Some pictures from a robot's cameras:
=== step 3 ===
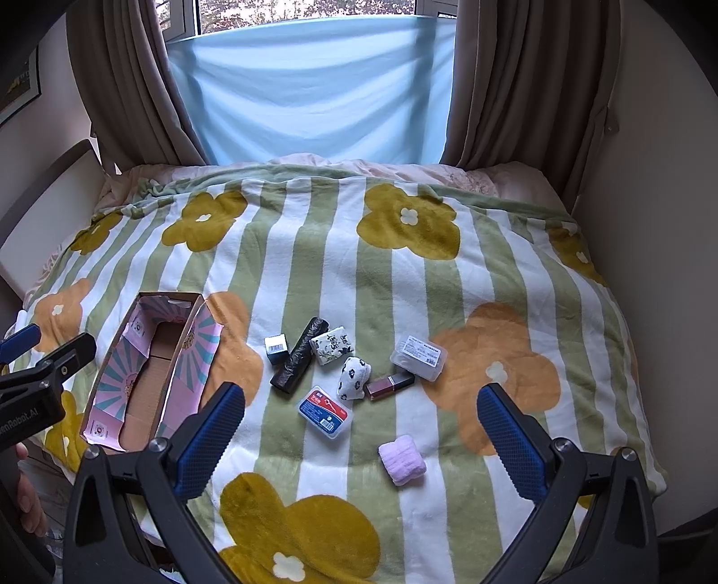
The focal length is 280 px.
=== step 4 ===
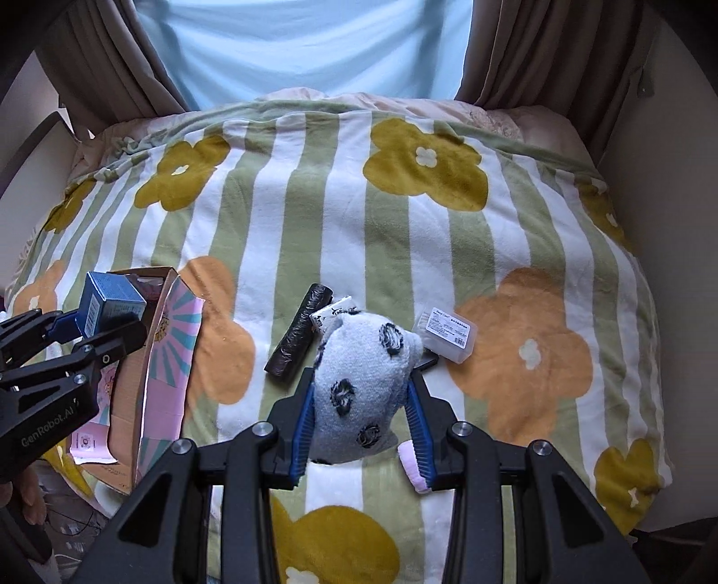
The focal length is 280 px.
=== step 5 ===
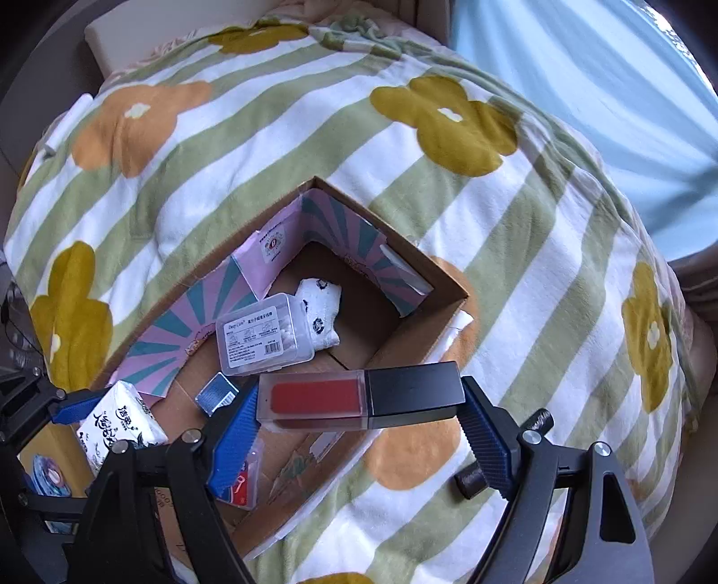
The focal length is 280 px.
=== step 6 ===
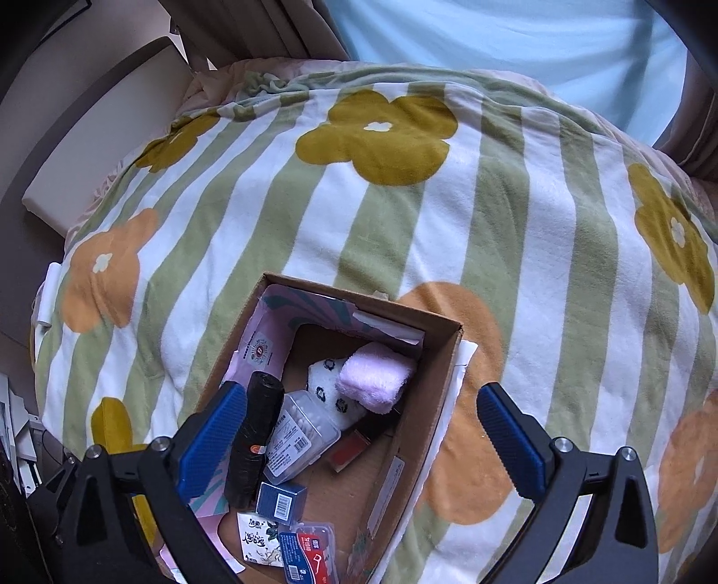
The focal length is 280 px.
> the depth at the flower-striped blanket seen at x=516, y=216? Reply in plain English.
I'd say 286 millimeters.
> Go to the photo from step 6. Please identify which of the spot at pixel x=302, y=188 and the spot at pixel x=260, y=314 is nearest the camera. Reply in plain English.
Should be the spot at pixel x=260, y=314.
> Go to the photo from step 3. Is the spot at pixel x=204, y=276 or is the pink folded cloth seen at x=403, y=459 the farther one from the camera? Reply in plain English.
The spot at pixel x=204, y=276 is deeper.
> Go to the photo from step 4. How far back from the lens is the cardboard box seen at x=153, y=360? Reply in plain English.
I'd say 274 millimeters.
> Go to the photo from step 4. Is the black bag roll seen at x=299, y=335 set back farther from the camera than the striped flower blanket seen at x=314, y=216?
no
